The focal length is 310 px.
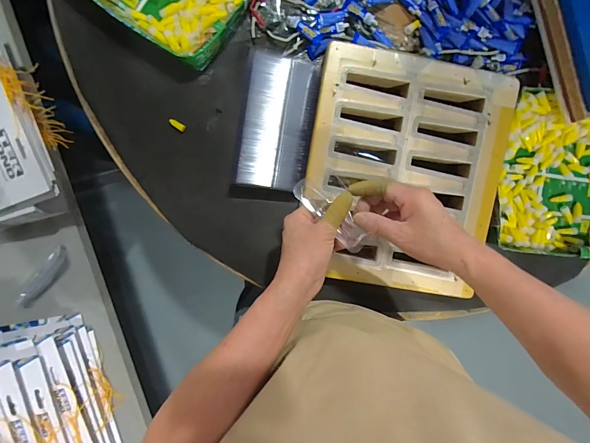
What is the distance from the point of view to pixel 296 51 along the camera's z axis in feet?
1.54

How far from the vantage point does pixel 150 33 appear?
43.9cm

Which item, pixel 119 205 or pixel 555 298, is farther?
pixel 119 205

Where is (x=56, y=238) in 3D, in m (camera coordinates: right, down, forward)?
(-0.364, 0.026, 0.481)

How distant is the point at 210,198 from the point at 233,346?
0.24m

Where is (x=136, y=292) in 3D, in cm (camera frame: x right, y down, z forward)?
(-63.4, 28.5, 126.0)

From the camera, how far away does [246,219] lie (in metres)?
0.50

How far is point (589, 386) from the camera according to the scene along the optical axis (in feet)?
0.94

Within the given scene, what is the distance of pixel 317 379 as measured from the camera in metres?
0.30

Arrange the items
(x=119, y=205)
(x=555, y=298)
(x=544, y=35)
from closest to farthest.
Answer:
(x=555, y=298), (x=544, y=35), (x=119, y=205)

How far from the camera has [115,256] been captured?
3.904 feet

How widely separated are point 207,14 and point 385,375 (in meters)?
0.50

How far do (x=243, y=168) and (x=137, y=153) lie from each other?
6.50 inches

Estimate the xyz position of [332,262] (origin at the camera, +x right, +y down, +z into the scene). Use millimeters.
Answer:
(56, 62, 477)

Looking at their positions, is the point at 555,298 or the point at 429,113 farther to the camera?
the point at 429,113

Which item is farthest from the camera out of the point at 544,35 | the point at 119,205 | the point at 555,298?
the point at 119,205

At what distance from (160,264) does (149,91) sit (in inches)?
37.70

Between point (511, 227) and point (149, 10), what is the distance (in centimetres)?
64.5

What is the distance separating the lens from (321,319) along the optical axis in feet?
1.28

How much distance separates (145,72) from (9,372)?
1.421 ft

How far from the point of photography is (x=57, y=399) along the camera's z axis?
428 millimetres

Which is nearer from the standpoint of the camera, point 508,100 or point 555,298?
point 555,298

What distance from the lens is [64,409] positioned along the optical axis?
0.43 meters
